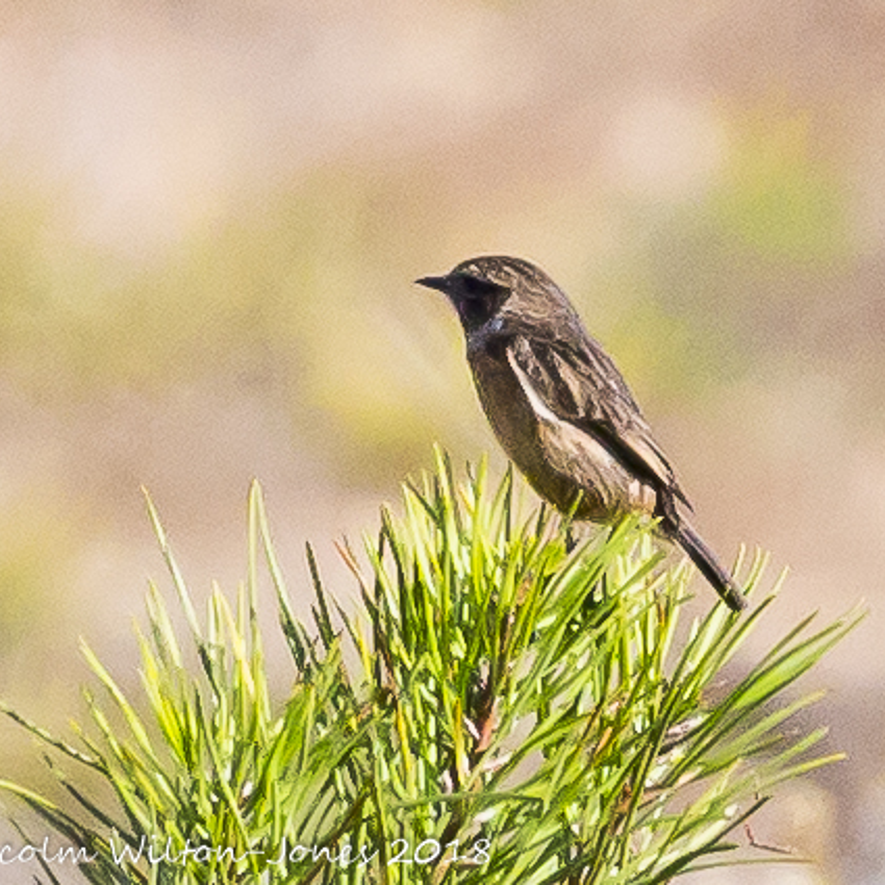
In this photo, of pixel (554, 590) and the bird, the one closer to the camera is pixel (554, 590).
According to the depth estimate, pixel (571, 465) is 565 mm from the camera.
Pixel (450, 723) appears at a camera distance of 409 mm.
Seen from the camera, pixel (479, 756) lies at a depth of 418 mm.
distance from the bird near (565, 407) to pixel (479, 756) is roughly 173 mm
